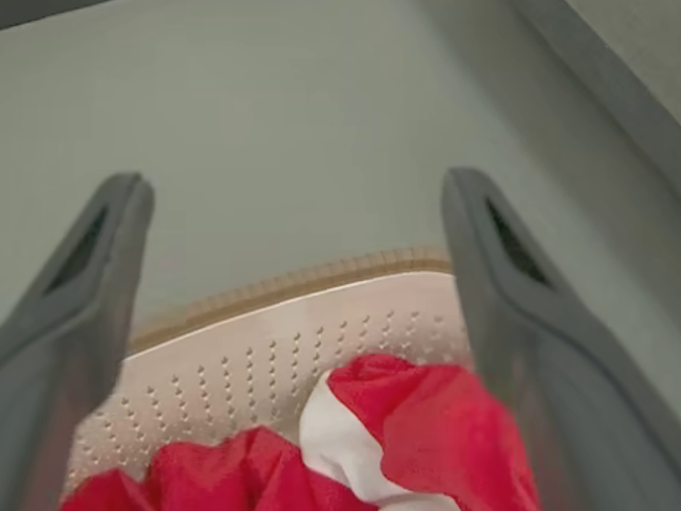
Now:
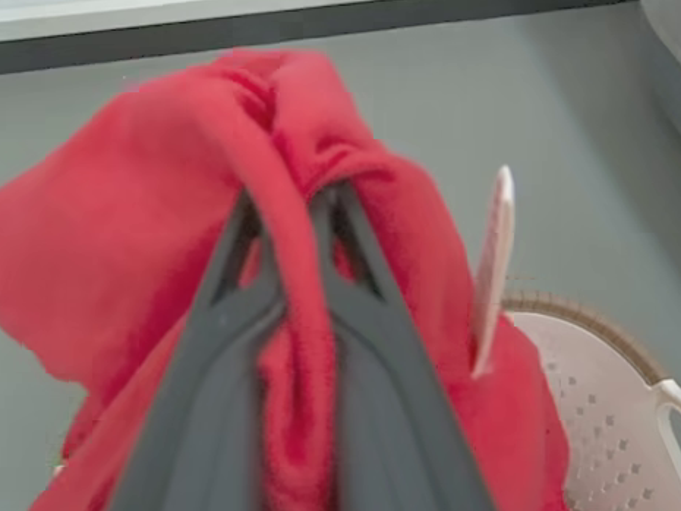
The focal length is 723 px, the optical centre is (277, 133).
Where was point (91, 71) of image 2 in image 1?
out of view
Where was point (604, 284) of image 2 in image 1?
hidden
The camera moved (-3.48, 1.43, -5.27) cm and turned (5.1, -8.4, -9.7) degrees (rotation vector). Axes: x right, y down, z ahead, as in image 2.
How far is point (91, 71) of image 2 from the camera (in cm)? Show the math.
In image 1: out of view, so can't triangulate
Depth by eye ≈ 68.8 cm
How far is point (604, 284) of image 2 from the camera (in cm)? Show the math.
In image 1: hidden, so can't triangulate
Depth by eye ≈ 55.7 cm
